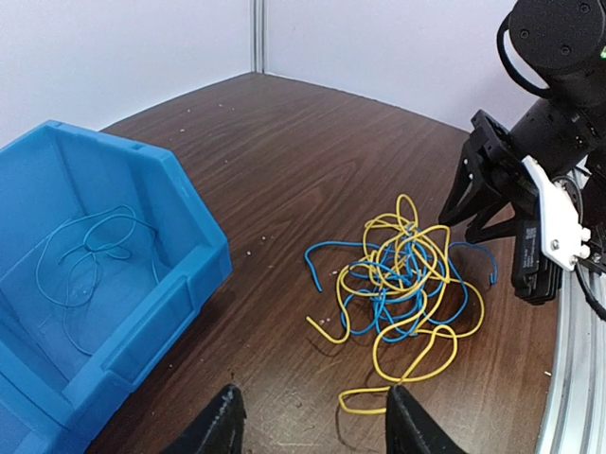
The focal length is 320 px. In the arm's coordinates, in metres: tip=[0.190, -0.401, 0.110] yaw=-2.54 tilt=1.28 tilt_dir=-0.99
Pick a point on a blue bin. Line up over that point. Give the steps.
Blue bin: at (115, 251)
Spot straight below the gripper: (303, 453)
Error right in the picture ≈ -0.180 m
Error up in the picture ≈ 0.151 m
Picture right, in the arm's axes = (cos(yaw), sin(yaw)) = (cos(-2.54), sin(-2.54)) = (-0.824, -0.566)
Picture up, in the arm's axes = (-sin(yaw), cos(yaw)) = (0.566, -0.824)
Move = error right · picture right + error up · picture up = -0.180 · (-0.824, -0.566) + 0.151 · (0.566, -0.824) = (0.234, -0.023) m
Goal = tip + move = (0.190, -0.401) + (0.234, -0.023) = (0.424, -0.424) m
Length of the move = √(0.234² + (-0.023)²) = 0.235 m
Already lined up (within 0.02 m)? 0.235 ≥ 0.02, so no
